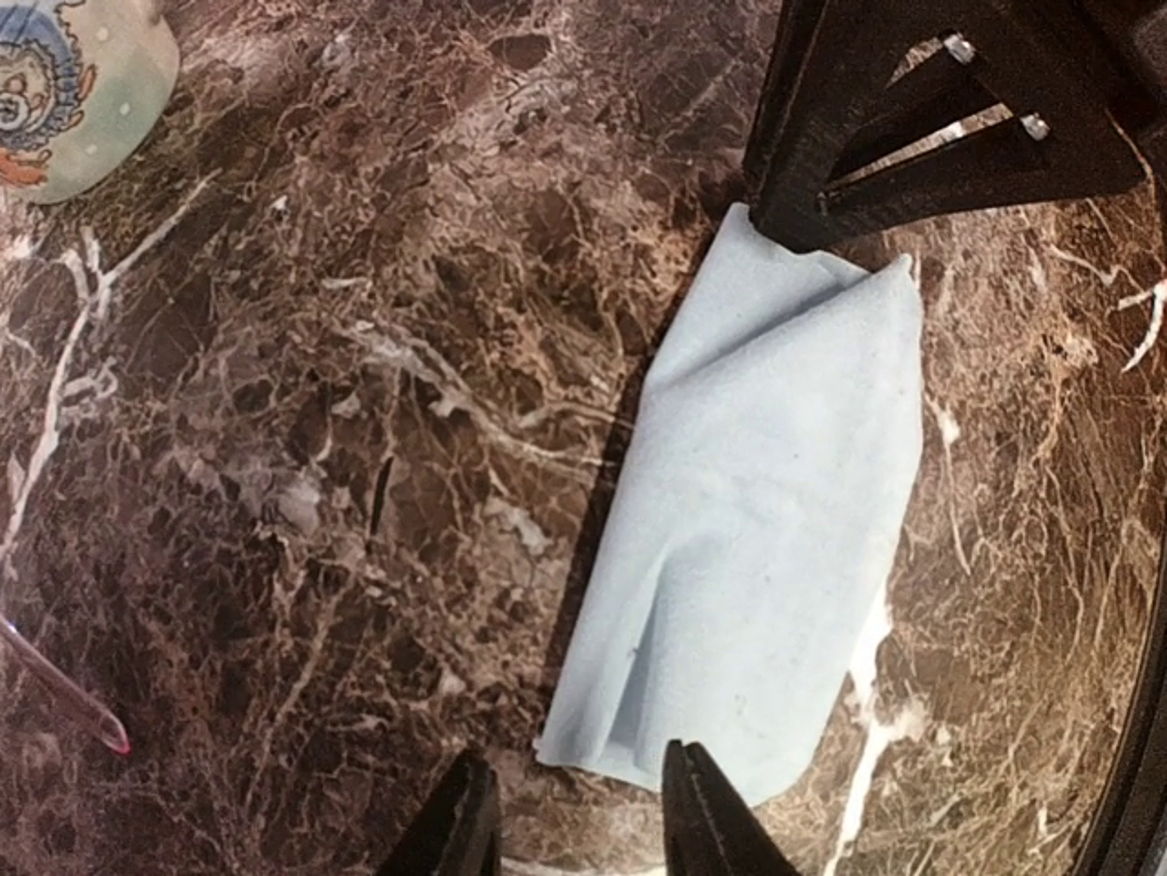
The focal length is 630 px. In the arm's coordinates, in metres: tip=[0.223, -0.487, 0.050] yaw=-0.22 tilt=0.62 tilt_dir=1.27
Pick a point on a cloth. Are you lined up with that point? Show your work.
Cloth: at (766, 530)
Spot straight below the gripper: (573, 724)
Offset right in the image ~ 0.043 m
Offset up in the image ~ 0.040 m
Image right, in the arm's axes = (cos(yaw), sin(yaw)) = (cos(-0.22), sin(-0.22)) = (0.976, -0.218)
Image up, in the arm's axes = (-sin(yaw), cos(yaw)) = (0.218, 0.976)
Move = offset right * image right + offset up * image up = 0.043 * (0.976, -0.218) + 0.040 * (0.218, 0.976) = (0.051, 0.030) m
Target = tip + move = (0.223, -0.487) + (0.051, 0.030) = (0.274, -0.457) m
Length of the move = sqrt(0.051**2 + 0.030**2) = 0.059 m
Lined up (within 0.02 m)? 0.059 >= 0.02, so no
